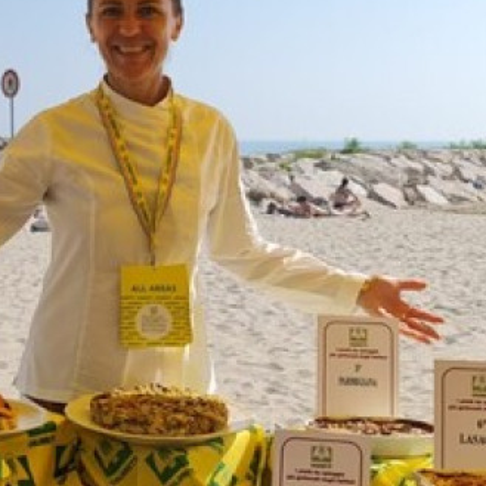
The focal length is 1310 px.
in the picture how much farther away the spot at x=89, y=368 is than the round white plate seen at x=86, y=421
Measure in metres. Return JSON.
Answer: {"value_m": 0.47}
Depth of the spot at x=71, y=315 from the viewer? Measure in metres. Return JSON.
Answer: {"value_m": 2.56}
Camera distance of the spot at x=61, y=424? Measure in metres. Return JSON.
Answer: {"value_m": 2.13}
